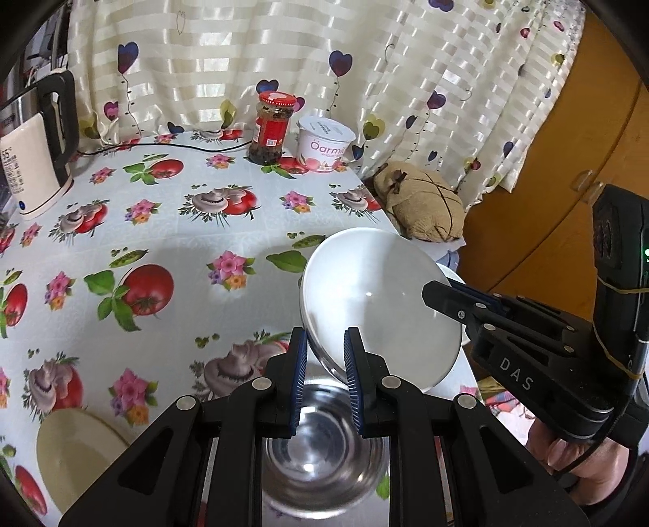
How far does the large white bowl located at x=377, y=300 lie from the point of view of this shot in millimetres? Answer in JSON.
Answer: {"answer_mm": 176}
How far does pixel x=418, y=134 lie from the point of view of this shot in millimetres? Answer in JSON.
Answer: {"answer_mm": 650}
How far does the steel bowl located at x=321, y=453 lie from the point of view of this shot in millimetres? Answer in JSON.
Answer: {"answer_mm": 189}
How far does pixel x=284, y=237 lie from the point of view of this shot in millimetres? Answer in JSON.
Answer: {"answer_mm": 334}
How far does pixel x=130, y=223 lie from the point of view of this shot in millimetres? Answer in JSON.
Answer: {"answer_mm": 265}
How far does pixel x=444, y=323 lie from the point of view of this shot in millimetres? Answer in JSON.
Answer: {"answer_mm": 157}
